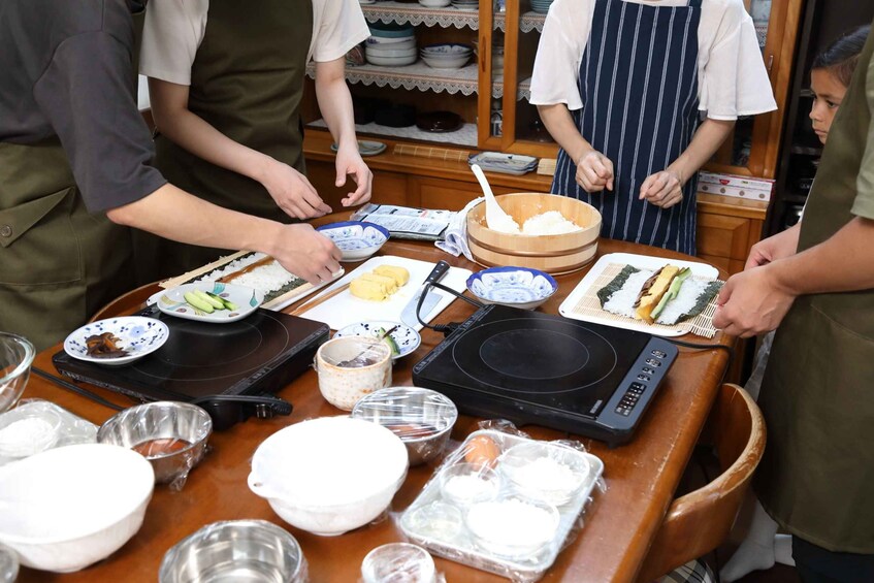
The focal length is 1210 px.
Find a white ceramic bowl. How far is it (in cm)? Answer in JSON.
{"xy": [329, 473], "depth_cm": 163.1}
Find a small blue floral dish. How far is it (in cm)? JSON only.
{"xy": [122, 337], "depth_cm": 194.4}
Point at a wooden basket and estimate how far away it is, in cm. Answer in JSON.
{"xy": [536, 245], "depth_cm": 234.0}
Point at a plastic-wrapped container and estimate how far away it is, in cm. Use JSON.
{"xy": [507, 510], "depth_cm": 158.2}
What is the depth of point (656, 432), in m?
1.787
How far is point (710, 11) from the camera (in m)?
2.777
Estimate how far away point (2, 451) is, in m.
1.679
